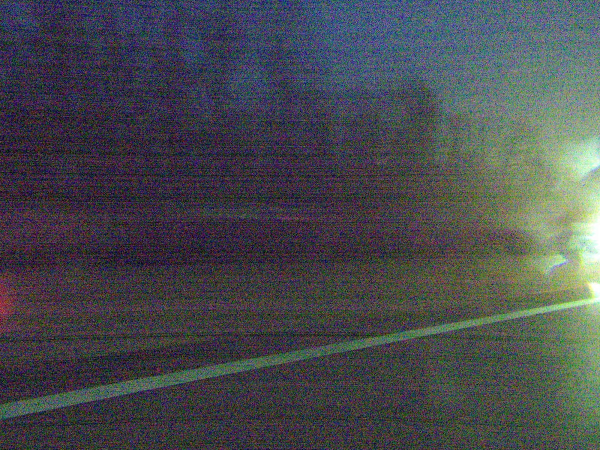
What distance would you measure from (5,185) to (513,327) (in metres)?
34.1

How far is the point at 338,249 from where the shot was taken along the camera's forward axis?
7411mm

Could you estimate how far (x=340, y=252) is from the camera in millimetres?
7193

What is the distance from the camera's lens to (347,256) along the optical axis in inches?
275

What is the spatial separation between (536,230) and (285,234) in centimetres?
1095

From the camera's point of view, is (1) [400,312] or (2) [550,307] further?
(2) [550,307]

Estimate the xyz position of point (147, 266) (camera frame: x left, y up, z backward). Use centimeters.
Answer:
(202, -52, -478)

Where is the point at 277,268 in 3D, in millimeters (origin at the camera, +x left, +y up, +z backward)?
(349, -643, -5693)

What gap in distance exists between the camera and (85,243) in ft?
18.6

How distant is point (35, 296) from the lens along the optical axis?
12.8ft

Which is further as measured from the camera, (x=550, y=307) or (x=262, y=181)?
(x=262, y=181)

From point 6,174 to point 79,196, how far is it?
18.4 feet

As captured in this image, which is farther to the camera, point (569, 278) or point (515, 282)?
point (569, 278)

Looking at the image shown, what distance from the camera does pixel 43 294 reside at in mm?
3946

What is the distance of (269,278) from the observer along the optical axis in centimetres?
558

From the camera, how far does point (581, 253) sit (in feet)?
39.3

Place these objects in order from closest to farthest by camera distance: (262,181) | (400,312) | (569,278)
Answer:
(400,312) → (569,278) → (262,181)

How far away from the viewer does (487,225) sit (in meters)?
12.3

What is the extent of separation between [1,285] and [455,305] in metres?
7.64

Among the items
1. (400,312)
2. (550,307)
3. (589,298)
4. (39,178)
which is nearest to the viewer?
(400,312)

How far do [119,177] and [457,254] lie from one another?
103ft

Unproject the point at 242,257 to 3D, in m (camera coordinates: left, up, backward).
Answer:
(0.95, -0.51, -6.02)

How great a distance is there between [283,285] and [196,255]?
56.0 inches
